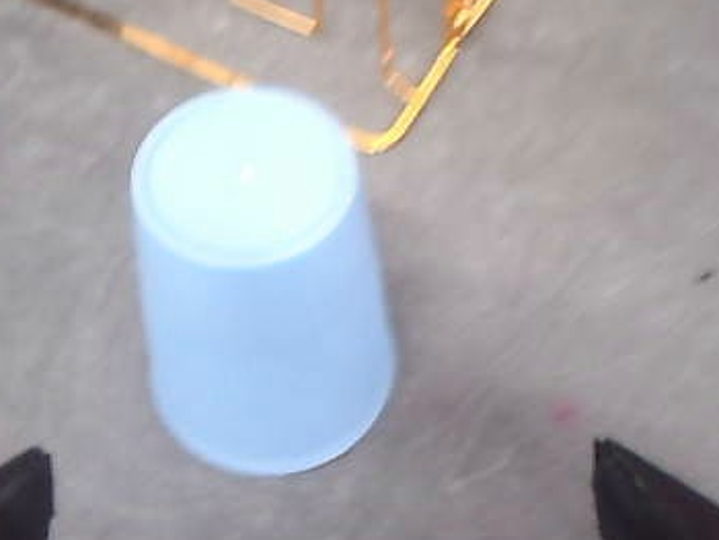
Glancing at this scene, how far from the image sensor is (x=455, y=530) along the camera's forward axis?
11.36 inches

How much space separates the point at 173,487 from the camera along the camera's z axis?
11.55 inches

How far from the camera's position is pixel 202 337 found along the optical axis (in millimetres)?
240

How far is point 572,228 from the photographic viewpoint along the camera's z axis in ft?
1.141

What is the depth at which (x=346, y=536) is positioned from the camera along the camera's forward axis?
28.7cm

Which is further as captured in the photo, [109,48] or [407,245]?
[109,48]

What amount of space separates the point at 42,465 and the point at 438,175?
257 mm

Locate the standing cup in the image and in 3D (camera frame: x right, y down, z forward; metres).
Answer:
(255, 280), at (-0.025, 0.002, 0.220)

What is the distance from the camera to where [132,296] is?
0.329m

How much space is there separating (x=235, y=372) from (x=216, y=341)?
0.014m

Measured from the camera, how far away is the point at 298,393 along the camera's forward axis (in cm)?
26.3

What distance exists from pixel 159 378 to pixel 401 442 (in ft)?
0.265

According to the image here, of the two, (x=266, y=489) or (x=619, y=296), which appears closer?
(x=266, y=489)

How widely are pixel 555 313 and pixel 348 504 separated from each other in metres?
0.100

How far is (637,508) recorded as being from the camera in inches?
4.39

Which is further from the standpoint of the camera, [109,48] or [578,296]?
[109,48]

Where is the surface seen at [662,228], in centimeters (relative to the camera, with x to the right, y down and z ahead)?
(11.2, -1.5, 34.8)

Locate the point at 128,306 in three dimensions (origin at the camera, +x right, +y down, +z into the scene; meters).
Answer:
(-0.082, 0.013, 0.327)
